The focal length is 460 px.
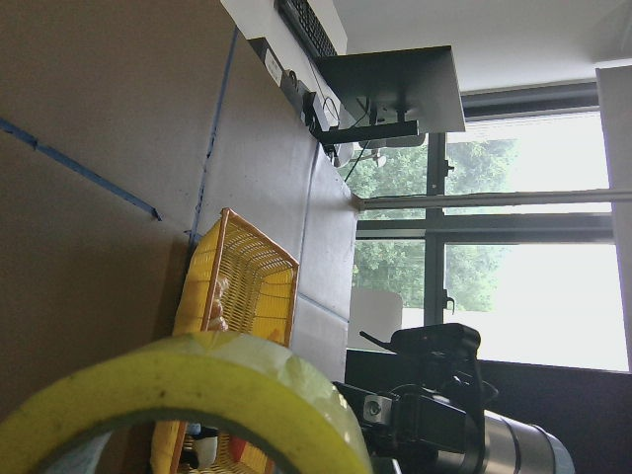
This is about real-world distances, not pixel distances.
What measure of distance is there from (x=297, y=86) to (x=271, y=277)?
0.626 metres

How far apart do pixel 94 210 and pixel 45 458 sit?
483mm

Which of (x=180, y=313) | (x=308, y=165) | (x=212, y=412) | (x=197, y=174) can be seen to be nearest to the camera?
(x=212, y=412)

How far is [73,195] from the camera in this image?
0.513 metres

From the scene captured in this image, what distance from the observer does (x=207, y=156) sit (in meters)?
0.752

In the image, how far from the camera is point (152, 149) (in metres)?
0.631

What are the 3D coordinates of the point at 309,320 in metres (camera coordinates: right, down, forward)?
(-0.017, 0.201, 1.144)

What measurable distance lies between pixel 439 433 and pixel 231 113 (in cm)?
65.2

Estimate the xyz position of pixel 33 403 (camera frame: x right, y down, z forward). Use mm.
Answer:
(-68, 39, 110)

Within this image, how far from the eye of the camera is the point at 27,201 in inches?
18.13

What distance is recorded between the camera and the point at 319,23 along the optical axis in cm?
143.0

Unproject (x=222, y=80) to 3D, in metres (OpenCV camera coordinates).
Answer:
(-0.162, -0.276, 0.795)

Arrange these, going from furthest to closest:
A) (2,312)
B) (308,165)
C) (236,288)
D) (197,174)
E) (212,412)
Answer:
(308,165) → (236,288) → (197,174) → (2,312) → (212,412)

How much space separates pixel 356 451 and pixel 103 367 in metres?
0.065

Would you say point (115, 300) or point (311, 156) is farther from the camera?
point (311, 156)

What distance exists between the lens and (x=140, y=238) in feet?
1.994

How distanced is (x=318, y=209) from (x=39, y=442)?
111.7 centimetres

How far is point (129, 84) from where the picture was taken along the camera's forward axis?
0.592m

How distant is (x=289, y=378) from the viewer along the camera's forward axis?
0.116 meters

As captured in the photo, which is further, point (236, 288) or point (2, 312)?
point (236, 288)

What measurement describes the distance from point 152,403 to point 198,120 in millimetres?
678

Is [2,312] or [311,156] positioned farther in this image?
[311,156]

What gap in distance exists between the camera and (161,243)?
0.646 metres
